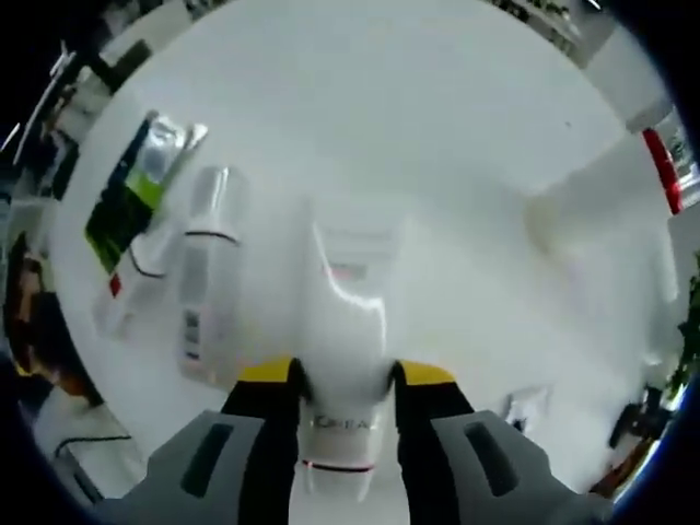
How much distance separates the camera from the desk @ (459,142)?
roughly 14.6 cm
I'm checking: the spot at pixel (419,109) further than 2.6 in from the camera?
yep
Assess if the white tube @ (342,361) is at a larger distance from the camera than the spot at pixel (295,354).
nope
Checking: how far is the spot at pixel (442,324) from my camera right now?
roughly 12.8 cm
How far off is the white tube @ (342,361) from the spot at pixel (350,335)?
roughly 1.3 cm
